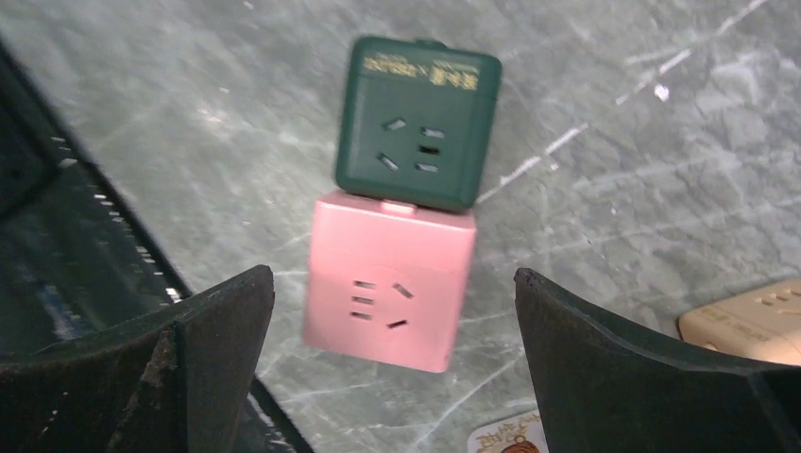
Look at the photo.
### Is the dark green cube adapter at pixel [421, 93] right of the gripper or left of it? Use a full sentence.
With respect to the fingers, the dark green cube adapter at pixel [421, 93] is located on the right.

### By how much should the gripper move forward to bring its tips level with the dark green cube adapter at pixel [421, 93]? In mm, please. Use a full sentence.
In the gripper's forward direction, the gap from the tips to the dark green cube adapter at pixel [421, 93] measures 47 millimetres.

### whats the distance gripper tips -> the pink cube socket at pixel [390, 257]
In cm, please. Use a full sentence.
The gap from the gripper tips to the pink cube socket at pixel [390, 257] is around 0.7 centimetres.

